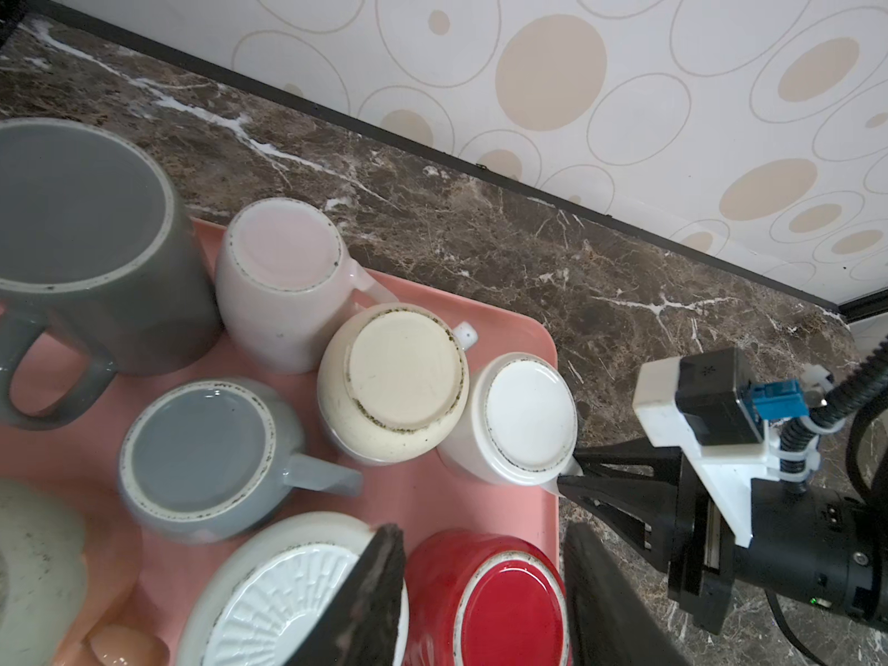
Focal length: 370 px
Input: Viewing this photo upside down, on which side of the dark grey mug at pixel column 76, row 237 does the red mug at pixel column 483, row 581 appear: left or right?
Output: Left
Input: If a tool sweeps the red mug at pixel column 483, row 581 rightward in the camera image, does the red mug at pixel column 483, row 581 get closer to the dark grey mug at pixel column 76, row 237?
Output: No
